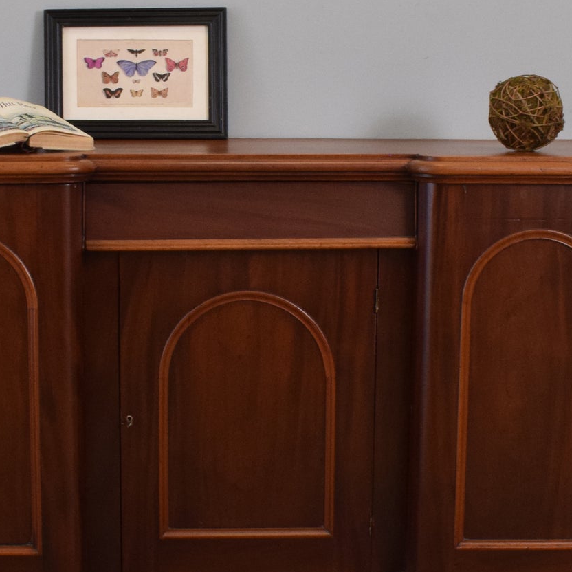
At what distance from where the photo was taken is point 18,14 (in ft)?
8.53

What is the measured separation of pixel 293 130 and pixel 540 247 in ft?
2.19

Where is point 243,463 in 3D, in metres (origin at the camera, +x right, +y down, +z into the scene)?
(-0.08, 0.35, 2.34)

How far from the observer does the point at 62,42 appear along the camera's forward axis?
2585 millimetres

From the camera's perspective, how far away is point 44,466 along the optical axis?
2231mm

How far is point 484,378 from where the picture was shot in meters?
2.29

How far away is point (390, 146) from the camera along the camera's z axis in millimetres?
2471

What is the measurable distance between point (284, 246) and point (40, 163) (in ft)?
1.55

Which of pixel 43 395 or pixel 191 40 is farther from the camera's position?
pixel 191 40

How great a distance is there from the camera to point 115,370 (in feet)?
7.59

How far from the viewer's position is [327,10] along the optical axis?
2.64 metres

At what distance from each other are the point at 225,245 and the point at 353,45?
640mm

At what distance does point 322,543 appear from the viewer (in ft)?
7.77

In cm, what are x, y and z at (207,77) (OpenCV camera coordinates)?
(-17, -45, 262)

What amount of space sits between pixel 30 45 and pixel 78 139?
0.47 m

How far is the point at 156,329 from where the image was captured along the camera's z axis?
230 cm

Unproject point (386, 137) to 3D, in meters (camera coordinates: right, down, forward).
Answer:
(0.22, -0.32, 2.68)

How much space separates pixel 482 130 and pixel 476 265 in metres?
0.55

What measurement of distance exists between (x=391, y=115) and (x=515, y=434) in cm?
78
